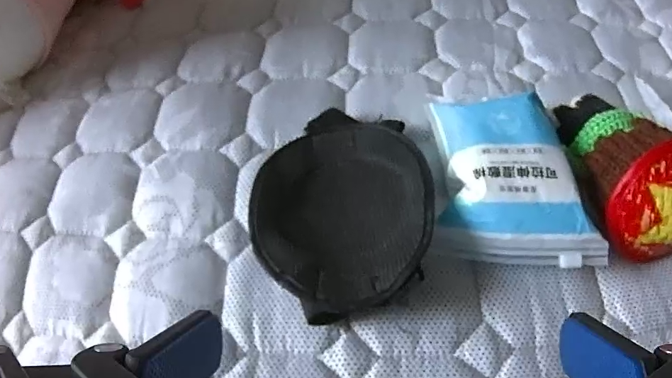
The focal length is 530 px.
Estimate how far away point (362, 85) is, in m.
0.388
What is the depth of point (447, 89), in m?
0.383
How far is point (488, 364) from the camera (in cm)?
25.8
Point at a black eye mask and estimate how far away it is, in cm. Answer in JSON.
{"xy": [342, 216], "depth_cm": 29.3}
